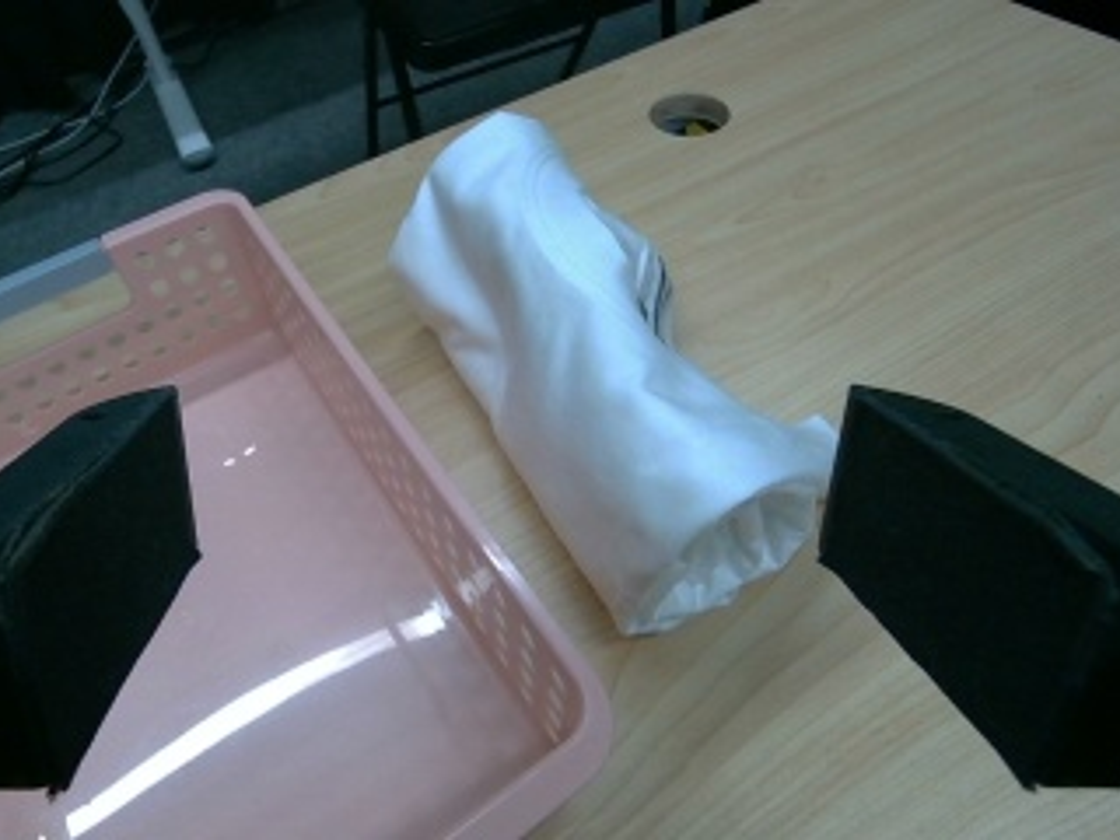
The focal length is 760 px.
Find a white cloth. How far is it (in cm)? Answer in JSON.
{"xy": [677, 481], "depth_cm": 22.3}
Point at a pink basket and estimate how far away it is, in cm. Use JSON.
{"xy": [362, 698], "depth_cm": 28.3}
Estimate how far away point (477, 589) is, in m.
0.250
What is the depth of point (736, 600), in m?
0.290
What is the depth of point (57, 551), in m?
0.070
